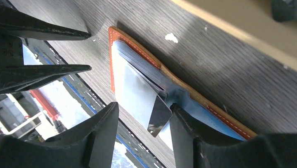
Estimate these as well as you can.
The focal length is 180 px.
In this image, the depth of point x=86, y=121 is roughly ten centimetres.
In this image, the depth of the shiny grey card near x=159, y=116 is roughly fifteen centimetres.
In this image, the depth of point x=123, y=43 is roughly fifteen centimetres.
